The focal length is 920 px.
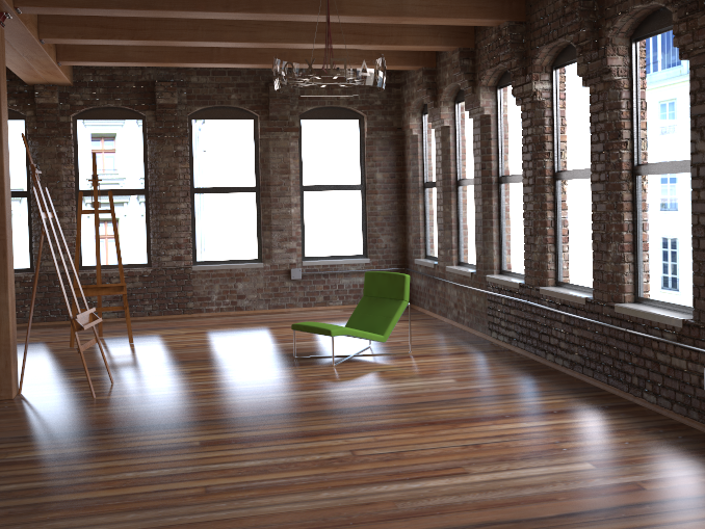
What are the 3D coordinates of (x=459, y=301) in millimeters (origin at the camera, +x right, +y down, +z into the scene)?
(1256, 440, 10793)

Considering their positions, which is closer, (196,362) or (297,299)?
(196,362)

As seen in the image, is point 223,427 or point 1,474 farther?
point 223,427

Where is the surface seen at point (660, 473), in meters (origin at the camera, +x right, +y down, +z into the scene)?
(1.68, 1.14, 4.95)

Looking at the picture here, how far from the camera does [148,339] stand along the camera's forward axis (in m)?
10.7

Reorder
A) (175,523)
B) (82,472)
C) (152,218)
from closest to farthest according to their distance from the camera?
(175,523) < (82,472) < (152,218)

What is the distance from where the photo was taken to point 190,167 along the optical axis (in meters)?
12.7

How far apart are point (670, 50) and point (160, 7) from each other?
4087 mm

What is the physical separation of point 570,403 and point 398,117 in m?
7.10

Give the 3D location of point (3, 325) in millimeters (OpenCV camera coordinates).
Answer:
(-2760, 482, 7576)

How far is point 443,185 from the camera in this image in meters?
11.2

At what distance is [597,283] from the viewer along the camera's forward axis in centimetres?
717

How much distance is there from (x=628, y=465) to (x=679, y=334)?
4.21 feet

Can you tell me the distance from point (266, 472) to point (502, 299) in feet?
14.9

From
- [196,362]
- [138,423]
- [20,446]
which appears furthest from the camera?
[196,362]

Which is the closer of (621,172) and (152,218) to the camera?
(621,172)

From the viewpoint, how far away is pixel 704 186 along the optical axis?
18.4ft

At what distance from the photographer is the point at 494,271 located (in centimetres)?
977

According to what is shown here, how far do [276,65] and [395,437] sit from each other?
8.68ft

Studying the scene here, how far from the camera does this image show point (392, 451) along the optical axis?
5.62 m

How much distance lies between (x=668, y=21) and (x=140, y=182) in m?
8.13

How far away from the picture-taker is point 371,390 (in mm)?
7427

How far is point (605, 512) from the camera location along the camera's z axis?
173 inches
